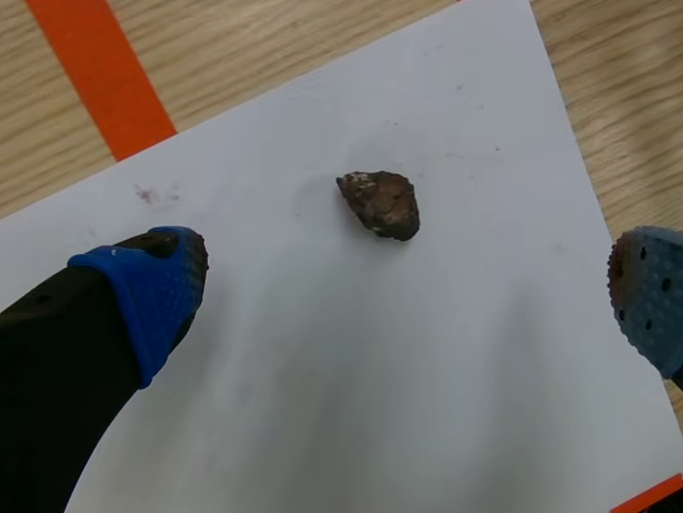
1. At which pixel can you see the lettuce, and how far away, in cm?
not visible
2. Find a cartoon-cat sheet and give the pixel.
no cartoon-cat sheet in this image
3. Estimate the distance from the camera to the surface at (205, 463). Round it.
17cm
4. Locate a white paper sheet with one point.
(337, 447)
